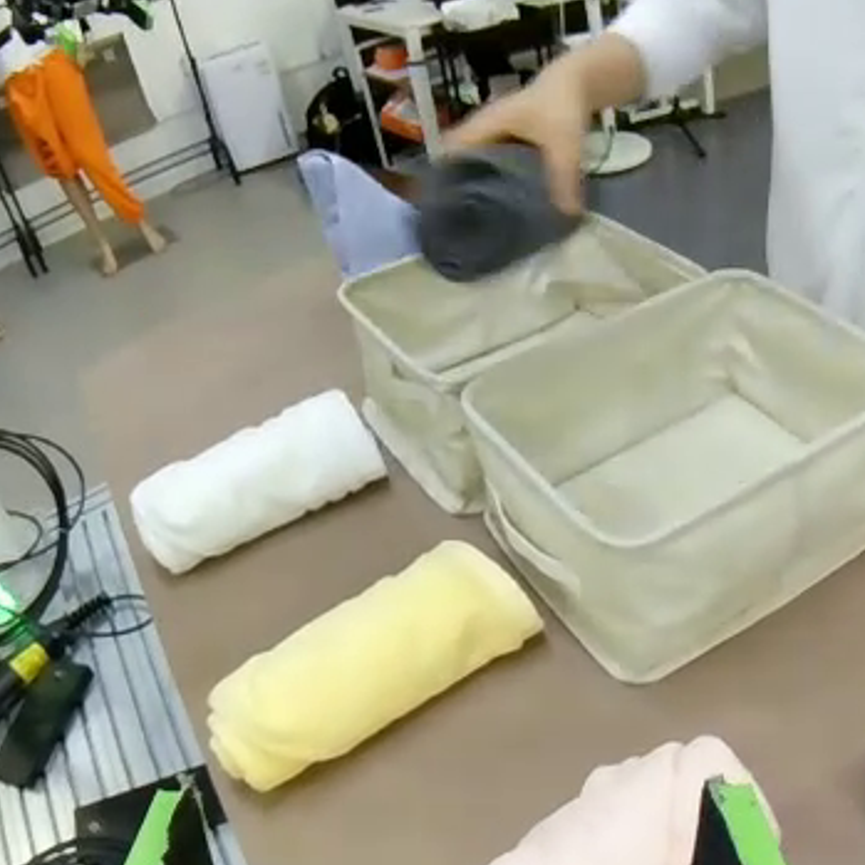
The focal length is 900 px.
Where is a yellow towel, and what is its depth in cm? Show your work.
Pixel: (380, 655)
Endpoints: (215, 756), (510, 577)
Size in the image = sqrt((510 - 215)^2 + (756 - 577)^2) = 345 px
Real size: about 22.9 cm
Depth = focal length * real size / size in the image = 900 * 22.9 / 345 = 59.7 cm
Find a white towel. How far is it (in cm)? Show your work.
Pixel: (303, 459)
Endpoints: (143, 535), (364, 429)
Size in the image = sqrt((364 - 143)^2 + (535 - 429)^2) = 245 px
Real size: about 20.7 cm
Depth = focal length * real size / size in the image = 900 * 20.7 / 245 = 76.0 cm
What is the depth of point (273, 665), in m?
0.572
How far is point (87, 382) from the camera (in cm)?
104.9
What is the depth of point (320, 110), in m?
3.555
